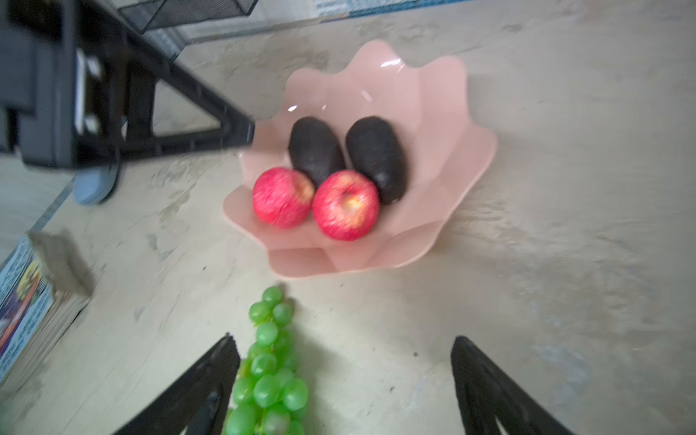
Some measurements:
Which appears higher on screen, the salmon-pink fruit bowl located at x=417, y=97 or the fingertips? The salmon-pink fruit bowl located at x=417, y=97
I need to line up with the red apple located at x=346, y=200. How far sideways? 0.4 cm to the right
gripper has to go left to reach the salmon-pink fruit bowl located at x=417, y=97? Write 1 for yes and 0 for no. 0
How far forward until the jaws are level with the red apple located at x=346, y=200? About 12.2 cm
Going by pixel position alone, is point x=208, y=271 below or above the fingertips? Above
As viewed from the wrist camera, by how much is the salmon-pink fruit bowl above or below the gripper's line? 7.4 cm up
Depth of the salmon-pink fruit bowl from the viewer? About 26.1 cm
